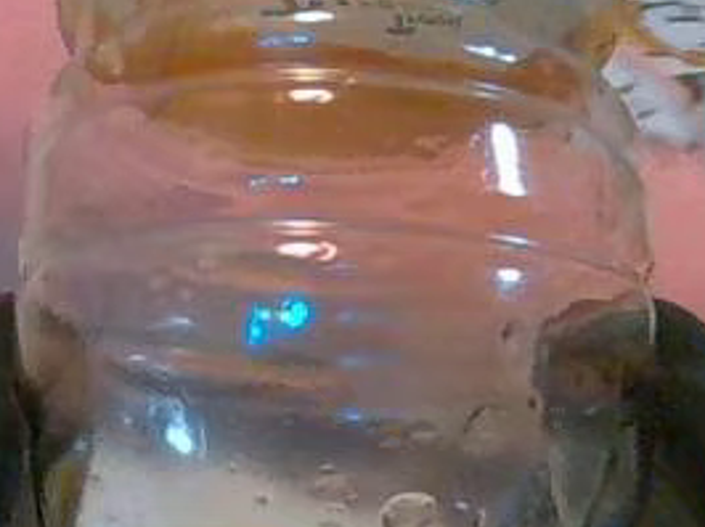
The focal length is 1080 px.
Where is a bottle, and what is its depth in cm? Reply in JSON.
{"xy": [332, 300], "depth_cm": 7.5}
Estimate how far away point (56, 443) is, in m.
0.08
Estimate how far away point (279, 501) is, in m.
0.08
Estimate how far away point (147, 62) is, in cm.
8.1
